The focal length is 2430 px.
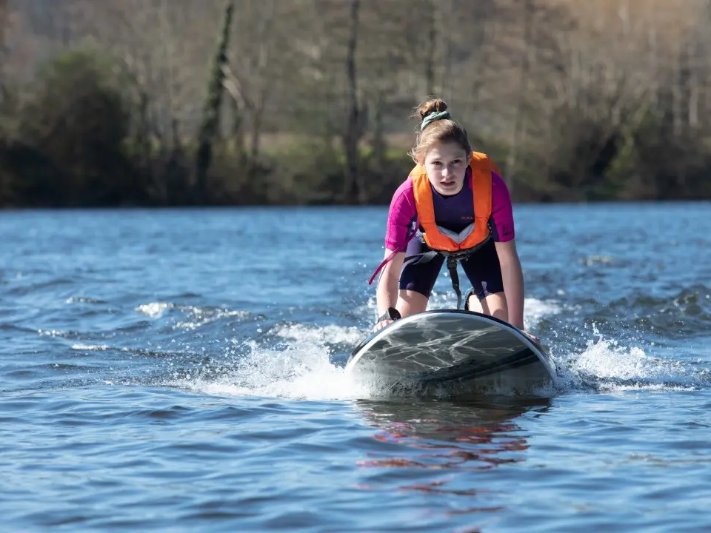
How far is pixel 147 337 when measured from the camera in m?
22.4

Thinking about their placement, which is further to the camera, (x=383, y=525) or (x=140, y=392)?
(x=140, y=392)

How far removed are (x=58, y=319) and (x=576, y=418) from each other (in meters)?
11.9

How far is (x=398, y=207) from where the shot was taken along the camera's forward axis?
1481cm

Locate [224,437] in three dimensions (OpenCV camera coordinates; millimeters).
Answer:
(-691, 903, 12843)

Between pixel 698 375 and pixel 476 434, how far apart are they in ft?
15.5

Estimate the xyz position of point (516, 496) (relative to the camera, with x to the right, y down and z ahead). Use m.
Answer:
(0.69, 0.98, 10.31)

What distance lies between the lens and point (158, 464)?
1163cm

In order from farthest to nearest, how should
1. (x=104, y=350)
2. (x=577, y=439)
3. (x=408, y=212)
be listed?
1. (x=104, y=350)
2. (x=408, y=212)
3. (x=577, y=439)

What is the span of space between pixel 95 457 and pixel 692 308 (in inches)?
577

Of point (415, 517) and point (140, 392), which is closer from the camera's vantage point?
point (415, 517)

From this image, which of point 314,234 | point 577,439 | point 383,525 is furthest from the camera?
point 314,234

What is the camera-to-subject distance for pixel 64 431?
13.3 metres

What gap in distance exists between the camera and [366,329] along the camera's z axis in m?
23.4

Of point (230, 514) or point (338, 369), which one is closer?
point (230, 514)

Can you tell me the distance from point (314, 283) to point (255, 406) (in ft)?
56.4

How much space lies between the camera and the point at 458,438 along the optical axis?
12.7 m

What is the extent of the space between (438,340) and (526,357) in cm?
86

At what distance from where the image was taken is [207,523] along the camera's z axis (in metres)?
9.64

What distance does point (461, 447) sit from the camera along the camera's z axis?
40.2ft

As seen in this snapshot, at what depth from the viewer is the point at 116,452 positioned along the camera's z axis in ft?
39.9

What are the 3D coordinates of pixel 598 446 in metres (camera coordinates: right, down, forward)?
(1.23, 0.91, 12.21)

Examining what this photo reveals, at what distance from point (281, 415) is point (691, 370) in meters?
4.77
